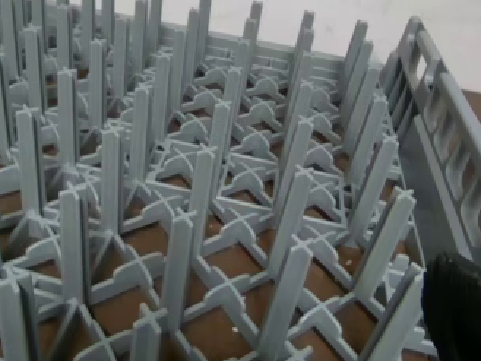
**Question:** How far forward of the tool tip is the square grey plastic dish rack at 195,132, along the tool axis?
**Answer:** Approx. 0.287 m.

**Question:** How far left/right must the TCP travel to sit in line with the square grey plastic dish rack at 195,132?
**Answer:** I'd say 0.005 m to the left.

